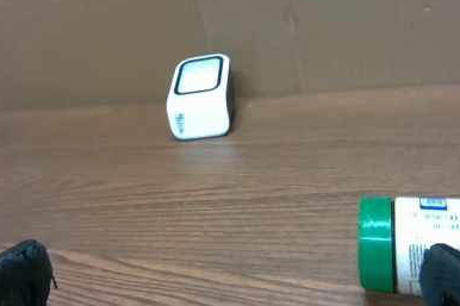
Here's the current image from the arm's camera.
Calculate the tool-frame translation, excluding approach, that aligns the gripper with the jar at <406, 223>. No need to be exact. Right 11 centimeters / down 10 centimeters.
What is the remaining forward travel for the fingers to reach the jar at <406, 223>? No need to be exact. About 13 centimeters.
